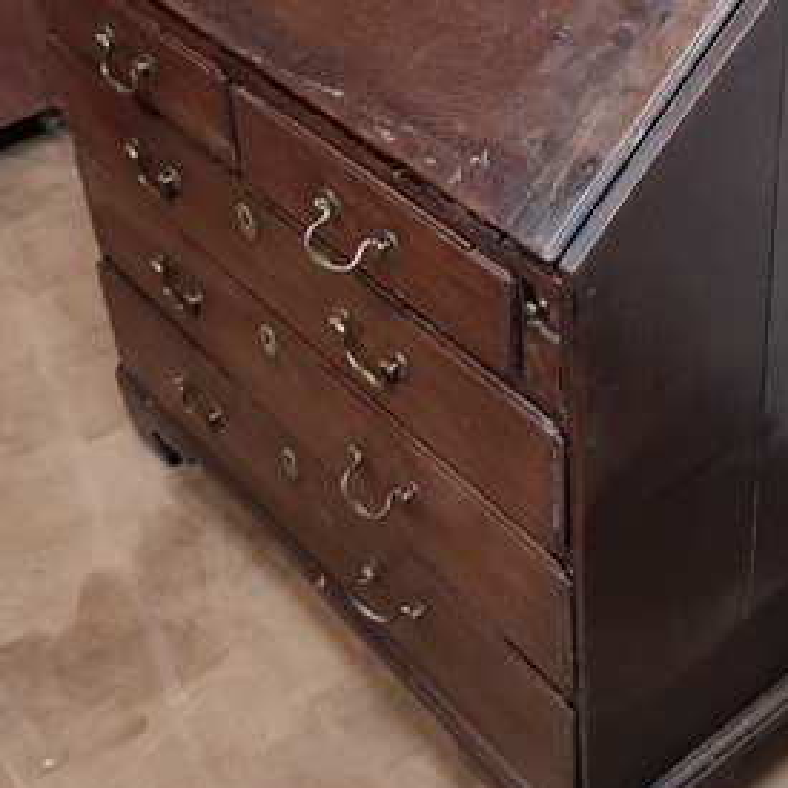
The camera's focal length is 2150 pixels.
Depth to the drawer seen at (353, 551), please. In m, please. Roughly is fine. I'd say 2.44m.
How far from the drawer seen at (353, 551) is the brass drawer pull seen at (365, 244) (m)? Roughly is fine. It's about 0.56m.
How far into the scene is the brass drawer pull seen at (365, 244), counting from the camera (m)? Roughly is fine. Somewhere near 2.01m.
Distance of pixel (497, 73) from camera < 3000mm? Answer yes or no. yes
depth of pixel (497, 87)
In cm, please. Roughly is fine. It's about 190cm away.
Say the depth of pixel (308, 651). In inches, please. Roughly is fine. Close to 105in.
